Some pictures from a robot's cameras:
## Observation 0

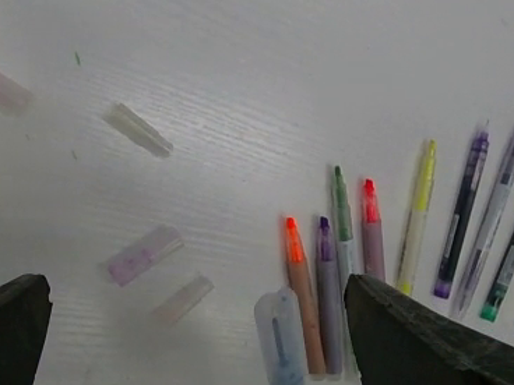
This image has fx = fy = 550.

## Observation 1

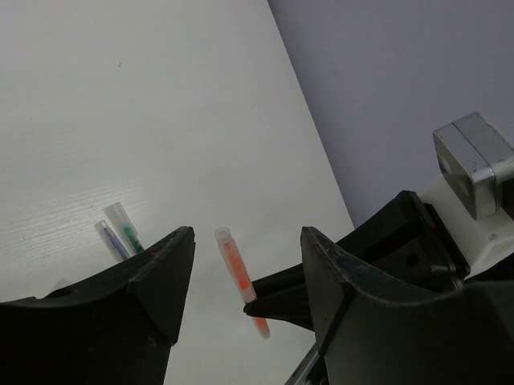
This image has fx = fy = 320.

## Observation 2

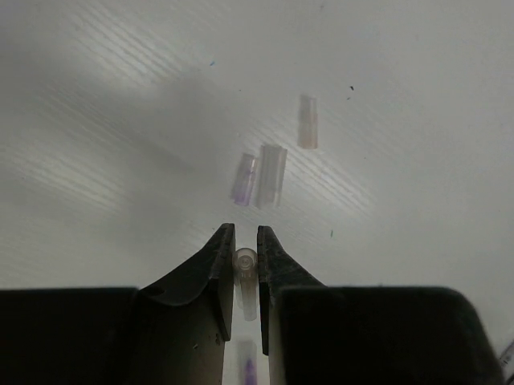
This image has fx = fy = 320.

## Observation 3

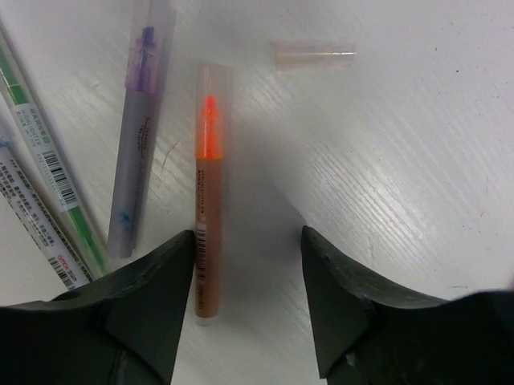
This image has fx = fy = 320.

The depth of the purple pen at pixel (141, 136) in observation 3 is 13.6 cm.
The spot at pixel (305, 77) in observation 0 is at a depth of 30.4 cm.
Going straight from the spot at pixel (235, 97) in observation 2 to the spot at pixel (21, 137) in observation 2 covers 12.2 cm.
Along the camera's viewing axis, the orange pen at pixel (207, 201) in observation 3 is 14.0 cm out.
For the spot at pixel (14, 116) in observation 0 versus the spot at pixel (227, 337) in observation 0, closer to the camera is the spot at pixel (14, 116) in observation 0.
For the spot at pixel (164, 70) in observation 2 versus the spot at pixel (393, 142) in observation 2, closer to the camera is the spot at pixel (164, 70) in observation 2.
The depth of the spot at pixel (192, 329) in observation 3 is 15.8 cm.
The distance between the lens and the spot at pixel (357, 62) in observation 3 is 13.1 cm.
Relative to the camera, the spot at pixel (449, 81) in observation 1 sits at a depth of 60.6 cm.
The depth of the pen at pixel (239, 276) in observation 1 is 19.3 cm.
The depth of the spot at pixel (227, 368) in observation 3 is 16.2 cm.
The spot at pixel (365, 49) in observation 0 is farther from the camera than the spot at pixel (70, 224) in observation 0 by 6.9 cm.
